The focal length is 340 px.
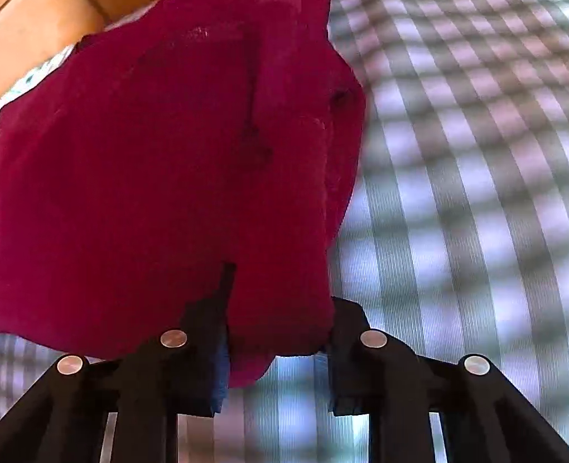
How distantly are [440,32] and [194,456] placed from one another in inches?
10.74

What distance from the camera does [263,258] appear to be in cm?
10.1

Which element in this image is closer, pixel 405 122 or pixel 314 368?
pixel 314 368

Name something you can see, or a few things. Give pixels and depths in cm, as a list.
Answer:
- cover (524,153): 12.9 cm
- garment (140,175): 14.6 cm

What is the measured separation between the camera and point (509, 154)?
13.2 centimetres

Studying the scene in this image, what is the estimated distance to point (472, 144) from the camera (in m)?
0.14

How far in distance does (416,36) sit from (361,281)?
0.518 feet

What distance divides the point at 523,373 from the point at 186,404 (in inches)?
4.48

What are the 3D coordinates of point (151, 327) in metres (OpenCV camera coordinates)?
(-0.056, 0.042, 0.137)

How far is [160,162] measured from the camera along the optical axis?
0.14 meters

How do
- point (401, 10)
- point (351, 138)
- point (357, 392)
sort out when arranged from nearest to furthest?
1. point (357, 392)
2. point (351, 138)
3. point (401, 10)

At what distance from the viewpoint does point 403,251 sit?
136 mm

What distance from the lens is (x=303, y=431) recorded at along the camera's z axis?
0.12 m

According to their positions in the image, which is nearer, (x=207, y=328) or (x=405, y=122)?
(x=207, y=328)

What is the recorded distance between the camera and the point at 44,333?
0.485 ft

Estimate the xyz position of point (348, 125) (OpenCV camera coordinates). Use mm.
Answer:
(31, -49, 155)

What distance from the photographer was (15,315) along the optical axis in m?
0.15

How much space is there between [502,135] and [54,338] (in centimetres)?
24.5
